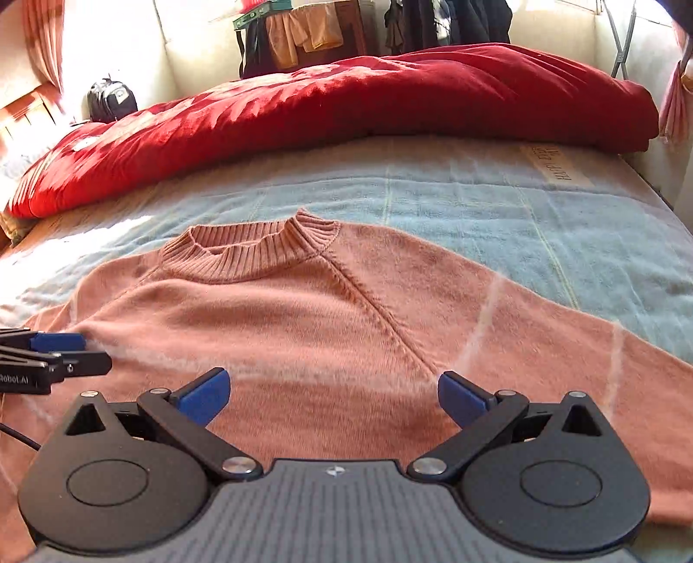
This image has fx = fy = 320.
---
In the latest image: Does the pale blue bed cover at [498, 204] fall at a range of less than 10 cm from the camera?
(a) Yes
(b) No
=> b
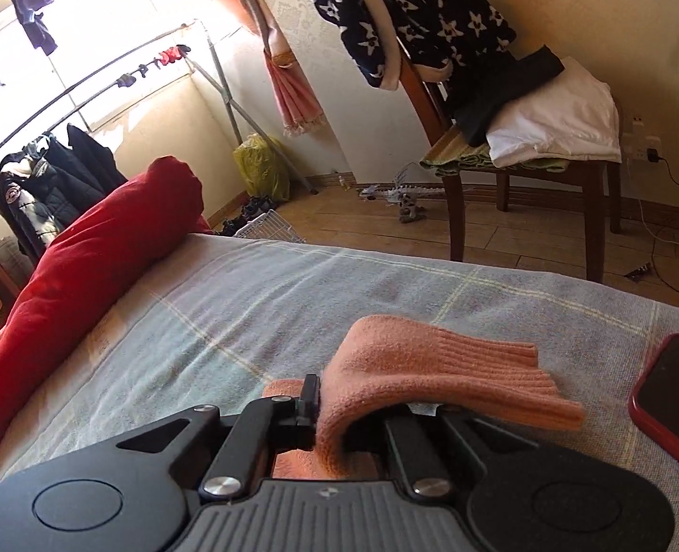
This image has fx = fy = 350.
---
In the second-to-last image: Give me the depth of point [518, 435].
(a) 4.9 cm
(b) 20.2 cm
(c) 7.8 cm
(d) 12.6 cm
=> c
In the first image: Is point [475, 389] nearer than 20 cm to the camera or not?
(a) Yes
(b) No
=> a
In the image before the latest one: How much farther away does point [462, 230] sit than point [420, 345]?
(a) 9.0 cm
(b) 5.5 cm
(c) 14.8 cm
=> a
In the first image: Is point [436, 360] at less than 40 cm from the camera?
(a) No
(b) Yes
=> b
